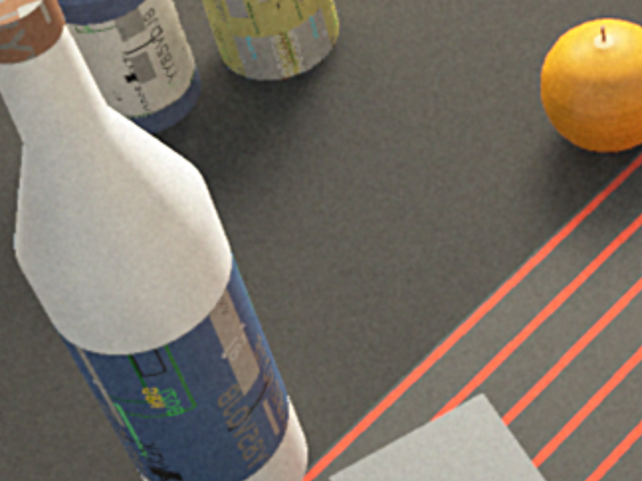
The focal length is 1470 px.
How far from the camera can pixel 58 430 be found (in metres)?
0.749

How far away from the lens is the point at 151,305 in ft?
1.835

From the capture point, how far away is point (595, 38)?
757mm

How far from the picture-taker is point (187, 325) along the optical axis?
0.576 metres

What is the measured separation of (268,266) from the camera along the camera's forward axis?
0.790 meters

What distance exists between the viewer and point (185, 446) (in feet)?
2.065

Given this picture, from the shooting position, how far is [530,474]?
67.0 centimetres
